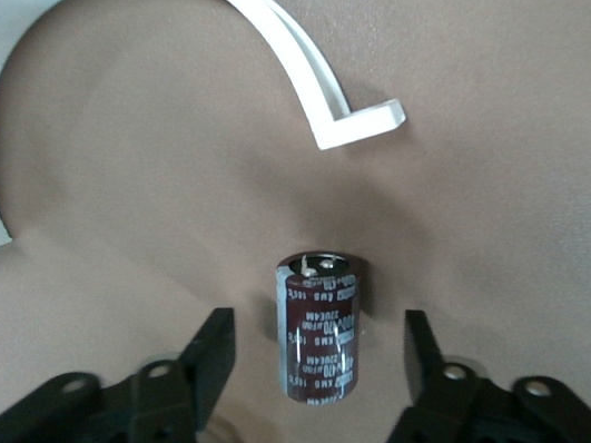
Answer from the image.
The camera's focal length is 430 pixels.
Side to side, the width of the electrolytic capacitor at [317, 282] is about 27 mm.
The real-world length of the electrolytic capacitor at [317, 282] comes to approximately 52 mm.
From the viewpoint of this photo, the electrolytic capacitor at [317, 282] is 143 mm away.
